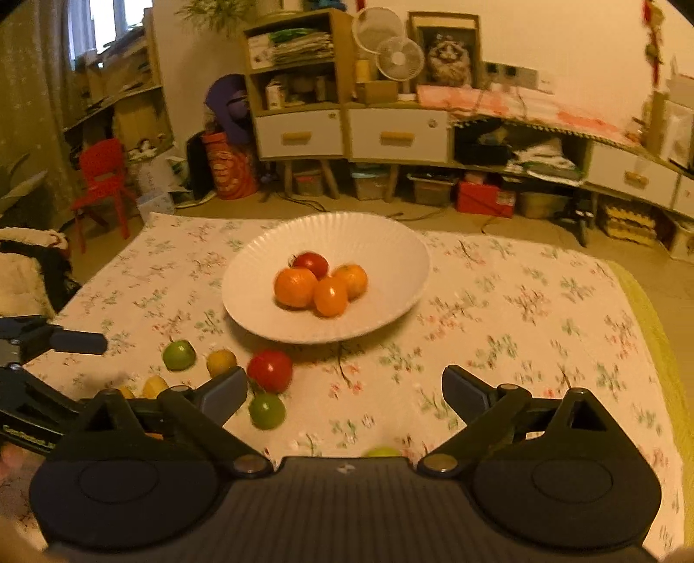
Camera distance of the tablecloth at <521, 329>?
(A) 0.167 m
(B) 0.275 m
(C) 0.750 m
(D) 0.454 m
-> B
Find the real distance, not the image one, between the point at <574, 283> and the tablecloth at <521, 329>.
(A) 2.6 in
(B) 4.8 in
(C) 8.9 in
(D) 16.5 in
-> B
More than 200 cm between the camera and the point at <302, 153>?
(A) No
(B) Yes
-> A
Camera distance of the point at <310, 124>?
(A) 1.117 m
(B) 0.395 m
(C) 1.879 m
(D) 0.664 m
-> A
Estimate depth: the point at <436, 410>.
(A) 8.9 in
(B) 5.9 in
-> A
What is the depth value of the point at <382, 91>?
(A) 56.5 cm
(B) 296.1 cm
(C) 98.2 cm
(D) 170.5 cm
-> C
